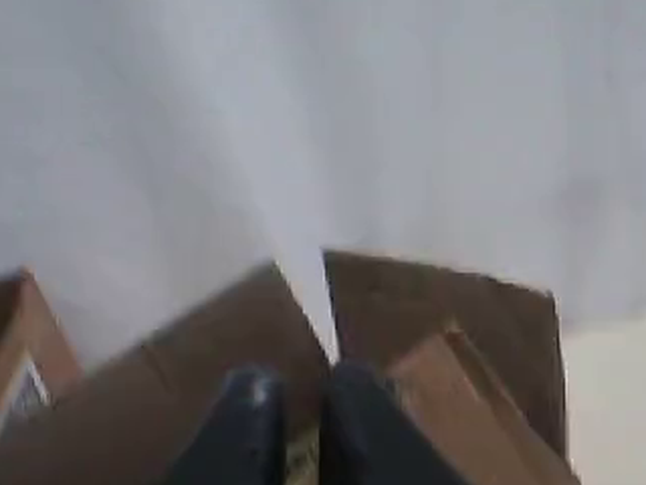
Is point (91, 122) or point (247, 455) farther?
point (91, 122)

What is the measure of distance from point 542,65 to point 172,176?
21.8 cm

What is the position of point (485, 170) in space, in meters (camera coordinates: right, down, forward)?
(0.095, -0.042, 0.591)

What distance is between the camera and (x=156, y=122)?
0.548m

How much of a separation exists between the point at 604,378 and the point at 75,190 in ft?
1.136

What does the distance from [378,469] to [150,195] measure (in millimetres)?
491

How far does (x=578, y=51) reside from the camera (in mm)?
563

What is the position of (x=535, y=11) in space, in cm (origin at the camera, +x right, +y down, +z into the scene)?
(11.6, -12.7, 54.9)

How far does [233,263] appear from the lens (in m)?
0.594

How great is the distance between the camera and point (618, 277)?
0.640m

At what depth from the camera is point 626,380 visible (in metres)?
0.633

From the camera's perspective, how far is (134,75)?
534 millimetres

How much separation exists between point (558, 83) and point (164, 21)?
224 mm

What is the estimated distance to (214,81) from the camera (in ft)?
1.777

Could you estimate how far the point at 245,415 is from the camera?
3.94 inches

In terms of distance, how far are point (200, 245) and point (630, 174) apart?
259 mm

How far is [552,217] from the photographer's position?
2.006 ft

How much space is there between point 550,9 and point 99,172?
10.46 inches

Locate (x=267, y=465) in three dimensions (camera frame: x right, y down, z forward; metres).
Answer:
(-0.005, 0.020, 0.091)

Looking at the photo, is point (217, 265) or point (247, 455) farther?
point (217, 265)
